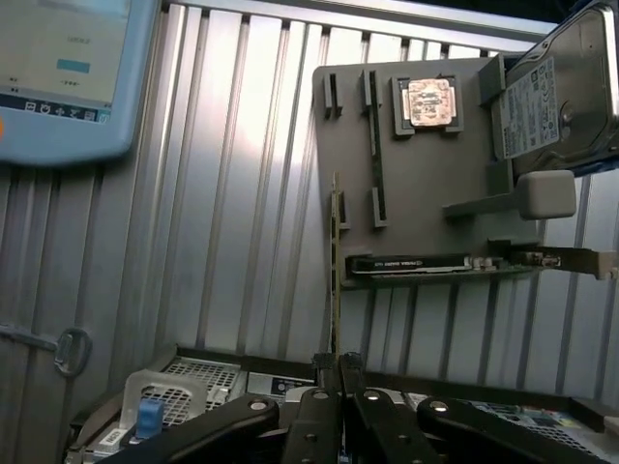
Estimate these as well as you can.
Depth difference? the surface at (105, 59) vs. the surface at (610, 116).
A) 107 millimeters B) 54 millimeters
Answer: A
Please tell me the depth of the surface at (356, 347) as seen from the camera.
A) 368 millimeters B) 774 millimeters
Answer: A
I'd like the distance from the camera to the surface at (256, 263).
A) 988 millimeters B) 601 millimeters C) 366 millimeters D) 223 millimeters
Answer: C
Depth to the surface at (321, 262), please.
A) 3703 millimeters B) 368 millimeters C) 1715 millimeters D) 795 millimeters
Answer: B
